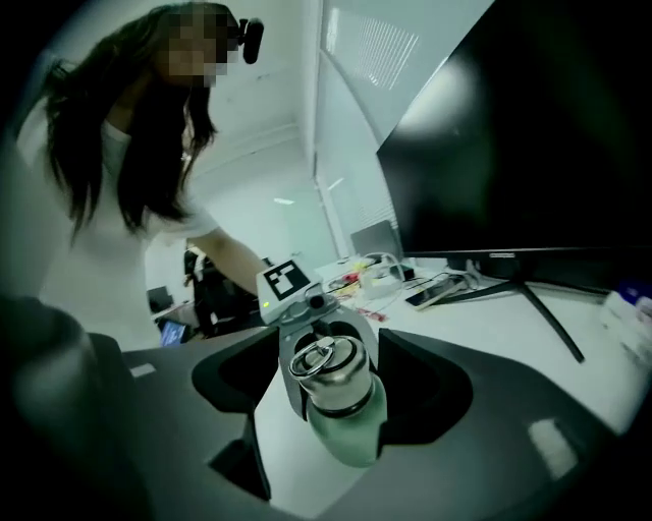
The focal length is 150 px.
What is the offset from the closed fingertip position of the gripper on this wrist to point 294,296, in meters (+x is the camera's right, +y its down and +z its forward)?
(-0.032, -0.001, 0.075)

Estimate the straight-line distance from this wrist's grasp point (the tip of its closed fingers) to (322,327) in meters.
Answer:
0.078

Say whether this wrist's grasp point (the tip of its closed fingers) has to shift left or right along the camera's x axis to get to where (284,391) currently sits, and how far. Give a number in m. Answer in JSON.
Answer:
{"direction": "left", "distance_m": 0.071}

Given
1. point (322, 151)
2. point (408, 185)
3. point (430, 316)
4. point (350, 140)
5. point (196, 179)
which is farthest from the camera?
point (196, 179)

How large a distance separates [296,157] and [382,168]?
2883 mm

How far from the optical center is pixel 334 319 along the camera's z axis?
0.592 ft

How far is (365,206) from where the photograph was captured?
105.0 centimetres

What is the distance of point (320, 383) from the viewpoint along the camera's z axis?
3.18 inches

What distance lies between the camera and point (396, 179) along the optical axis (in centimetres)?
40.2

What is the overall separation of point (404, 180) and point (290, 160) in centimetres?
299.7

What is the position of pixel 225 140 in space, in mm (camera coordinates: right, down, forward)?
(-1925, -2151, 2210)

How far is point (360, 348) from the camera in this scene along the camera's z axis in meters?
0.094

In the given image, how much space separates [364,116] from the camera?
2.063ft

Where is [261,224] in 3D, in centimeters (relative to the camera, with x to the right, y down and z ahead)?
(-126.0, -56.9, 278.6)

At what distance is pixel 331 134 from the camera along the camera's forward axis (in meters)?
1.181

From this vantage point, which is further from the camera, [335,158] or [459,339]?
[335,158]

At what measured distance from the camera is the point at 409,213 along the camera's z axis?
1.309 ft

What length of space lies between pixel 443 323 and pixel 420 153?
1.219 feet

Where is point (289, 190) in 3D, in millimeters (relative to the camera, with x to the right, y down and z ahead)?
(-708, -1203, 2758)

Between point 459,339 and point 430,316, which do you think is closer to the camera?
point 459,339

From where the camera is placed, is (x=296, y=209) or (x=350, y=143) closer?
(x=350, y=143)

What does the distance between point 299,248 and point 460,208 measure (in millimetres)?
2745

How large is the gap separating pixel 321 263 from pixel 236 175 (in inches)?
97.85

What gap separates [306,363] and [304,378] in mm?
10

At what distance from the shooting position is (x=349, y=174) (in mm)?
1128

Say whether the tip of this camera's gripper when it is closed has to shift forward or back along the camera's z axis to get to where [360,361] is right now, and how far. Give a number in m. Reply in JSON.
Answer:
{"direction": "back", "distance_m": 0.020}

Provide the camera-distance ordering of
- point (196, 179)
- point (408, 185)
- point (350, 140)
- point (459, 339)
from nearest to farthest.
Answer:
1. point (459, 339)
2. point (408, 185)
3. point (350, 140)
4. point (196, 179)
